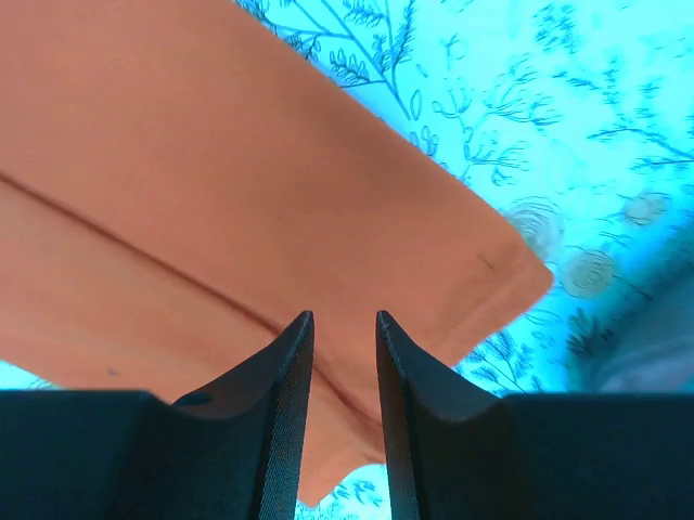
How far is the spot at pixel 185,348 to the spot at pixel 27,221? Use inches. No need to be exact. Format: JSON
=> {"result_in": 4}
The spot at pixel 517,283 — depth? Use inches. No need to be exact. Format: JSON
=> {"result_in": 8}
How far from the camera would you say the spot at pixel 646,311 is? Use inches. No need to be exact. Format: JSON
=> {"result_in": 8}
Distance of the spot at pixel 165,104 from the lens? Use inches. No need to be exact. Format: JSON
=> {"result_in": 7}
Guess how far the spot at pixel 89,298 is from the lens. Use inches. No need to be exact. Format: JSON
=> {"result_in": 8}
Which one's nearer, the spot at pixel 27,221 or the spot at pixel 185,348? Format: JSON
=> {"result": "spot at pixel 27,221"}
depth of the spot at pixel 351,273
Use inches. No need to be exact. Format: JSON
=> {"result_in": 8}
